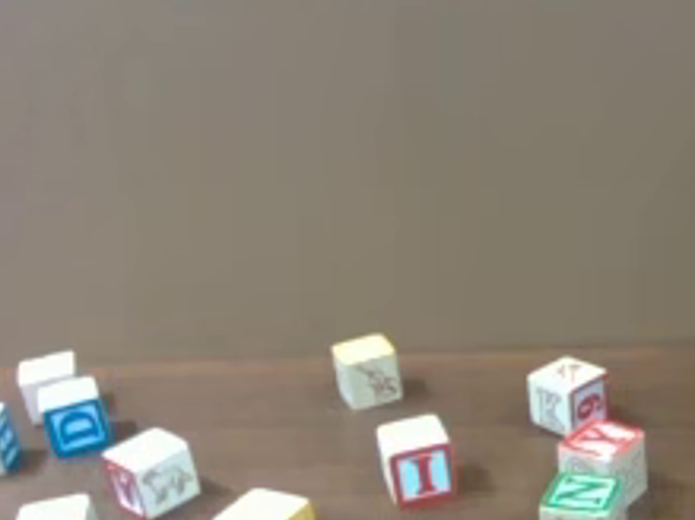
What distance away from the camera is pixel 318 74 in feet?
1.997

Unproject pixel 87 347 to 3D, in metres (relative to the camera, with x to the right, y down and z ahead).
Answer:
(-0.164, 0.059, 0.717)

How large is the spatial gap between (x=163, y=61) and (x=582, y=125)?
0.787 feet

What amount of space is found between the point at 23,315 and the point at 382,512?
33.7 centimetres

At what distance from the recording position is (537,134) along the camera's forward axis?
22.99 inches

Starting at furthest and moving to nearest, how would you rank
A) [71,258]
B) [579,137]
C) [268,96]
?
1. [71,258]
2. [268,96]
3. [579,137]

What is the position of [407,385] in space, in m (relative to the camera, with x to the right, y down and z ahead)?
(0.037, 0.073, 0.606)

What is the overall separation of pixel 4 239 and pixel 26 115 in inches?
3.32

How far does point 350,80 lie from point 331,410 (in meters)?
0.186

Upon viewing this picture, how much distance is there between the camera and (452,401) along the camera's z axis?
0.573 meters

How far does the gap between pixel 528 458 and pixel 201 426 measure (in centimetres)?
19.4

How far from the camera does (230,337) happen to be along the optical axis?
27.00 inches

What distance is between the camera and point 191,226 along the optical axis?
665 millimetres

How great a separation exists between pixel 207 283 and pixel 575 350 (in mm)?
233

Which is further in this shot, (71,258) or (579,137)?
(71,258)

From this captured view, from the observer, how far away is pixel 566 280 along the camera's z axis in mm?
610

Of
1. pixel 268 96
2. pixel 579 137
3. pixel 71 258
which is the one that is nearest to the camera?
pixel 579 137

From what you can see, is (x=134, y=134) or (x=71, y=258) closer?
(x=134, y=134)

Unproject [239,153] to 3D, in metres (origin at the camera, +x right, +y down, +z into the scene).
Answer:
(-0.058, -0.060, 0.639)

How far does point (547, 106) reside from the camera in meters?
0.577

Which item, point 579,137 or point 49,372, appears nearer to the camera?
point 579,137

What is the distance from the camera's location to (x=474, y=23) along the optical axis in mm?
573

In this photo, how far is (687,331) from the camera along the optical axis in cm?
60.0
